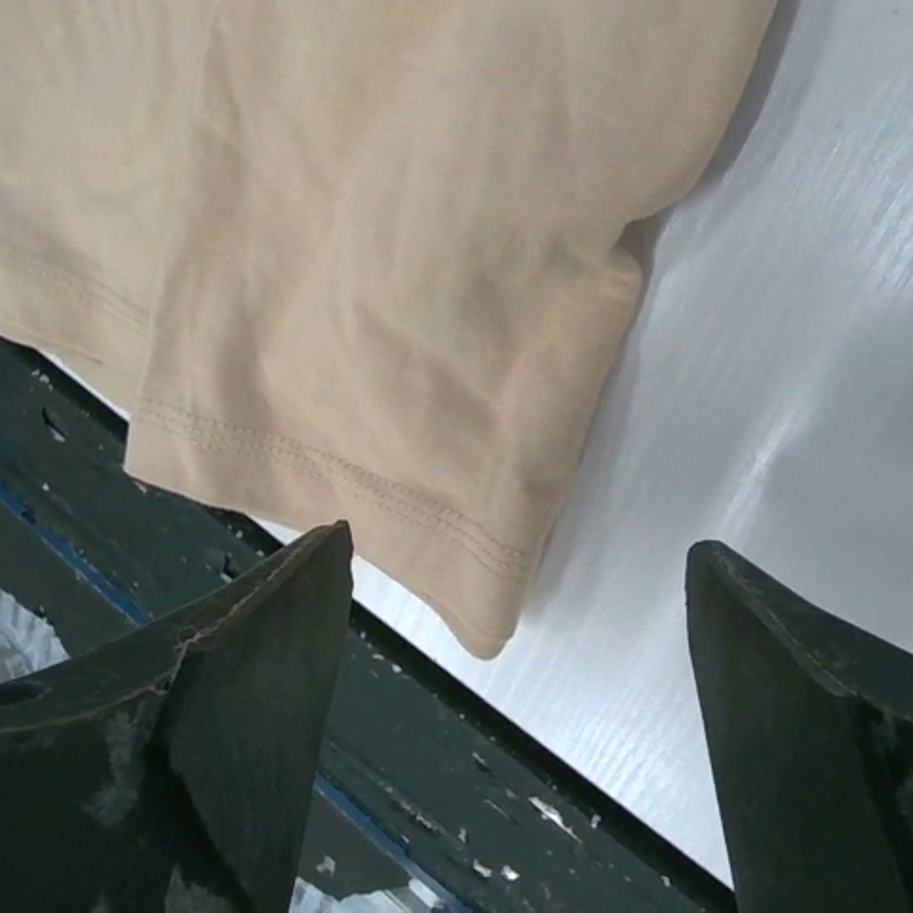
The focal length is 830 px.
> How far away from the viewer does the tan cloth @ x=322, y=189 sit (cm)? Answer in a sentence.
Seen from the camera, the tan cloth @ x=322, y=189 lies at a depth of 20.9cm.
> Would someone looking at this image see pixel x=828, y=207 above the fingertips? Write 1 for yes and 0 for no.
1.
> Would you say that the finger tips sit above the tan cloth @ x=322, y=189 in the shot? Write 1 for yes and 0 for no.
0.
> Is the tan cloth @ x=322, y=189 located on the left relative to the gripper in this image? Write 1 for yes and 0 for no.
1
